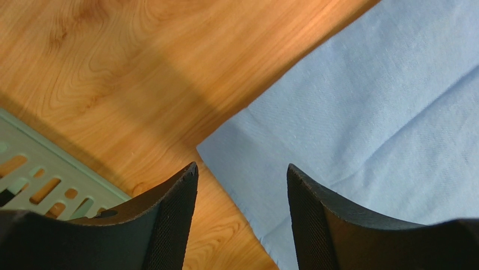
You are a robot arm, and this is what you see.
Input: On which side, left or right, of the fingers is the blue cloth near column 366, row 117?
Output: right
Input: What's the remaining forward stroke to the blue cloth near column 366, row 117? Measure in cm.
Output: 5.6 centimetres
